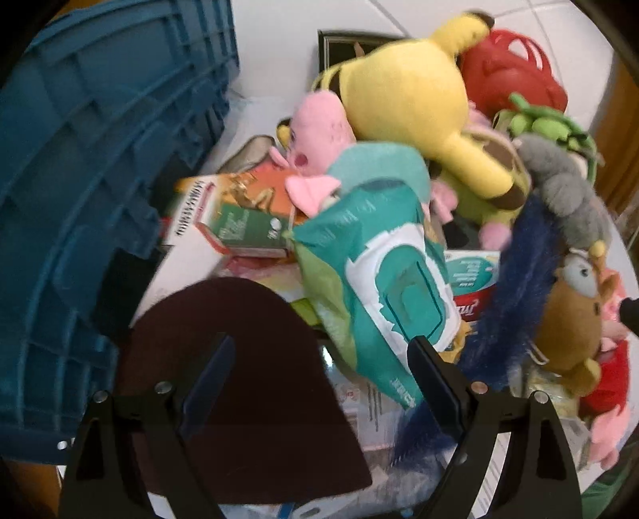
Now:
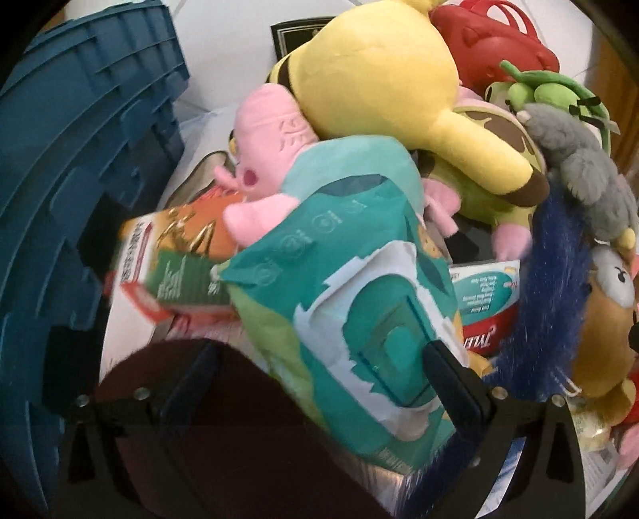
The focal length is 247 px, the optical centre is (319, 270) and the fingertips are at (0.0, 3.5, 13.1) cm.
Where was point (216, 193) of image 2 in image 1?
[268, 167]
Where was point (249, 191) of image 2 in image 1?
[299, 170]
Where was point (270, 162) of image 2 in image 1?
[320, 151]
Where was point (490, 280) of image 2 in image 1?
[475, 263]
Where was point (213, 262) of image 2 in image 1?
[273, 216]
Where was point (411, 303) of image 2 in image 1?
[421, 268]
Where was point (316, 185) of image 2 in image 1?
[356, 175]
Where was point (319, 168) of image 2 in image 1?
[359, 162]
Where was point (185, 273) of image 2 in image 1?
[248, 222]
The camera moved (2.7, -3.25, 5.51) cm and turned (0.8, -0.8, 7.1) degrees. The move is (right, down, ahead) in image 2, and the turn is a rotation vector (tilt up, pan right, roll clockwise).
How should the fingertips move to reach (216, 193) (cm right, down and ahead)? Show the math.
Same point in image 1: (268, 167)
Lens distortion: too large to triangulate
Depth ≈ 20.2 cm
Right of the camera ≈ -9.4 cm
Down from the camera ≈ -7.0 cm
Offset = (right, down, depth) − fingertips = (-9.4, -7.0, 20.2) − (0.0, 3.5, 13.1) = (-9.4, -10.5, 7.1) cm
Between the fingers? no
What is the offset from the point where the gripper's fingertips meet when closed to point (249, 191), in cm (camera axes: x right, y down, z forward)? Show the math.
Same point in image 1: (299, 170)
Lens distortion: small
Without the rotation = (299, 170) rotated by (-0.8, 0.8, -7.1) degrees = (291, 177)
Disparity in x = 291 − 249 = 42 px
Pixels from centre = 291 − 319 = -28 px
Depth = (focal length × move right − pixels from centre × move ahead) / disparity = (247 × 2.7 − (-28) × 5.51) / 42 = (666.9 − (-154.28)) / 42 = 821.18 / 42 = 19.6 cm
Right of the camera ≈ -5.9 cm
Down from the camera ≈ -6.7 cm
Offset = (right, down, depth) − fingertips = (-5.9, -6.7, 19.6) − (0.0, 3.5, 13.1) = (-5.9, -10.2, 6.5) cm
Between the fingers? no
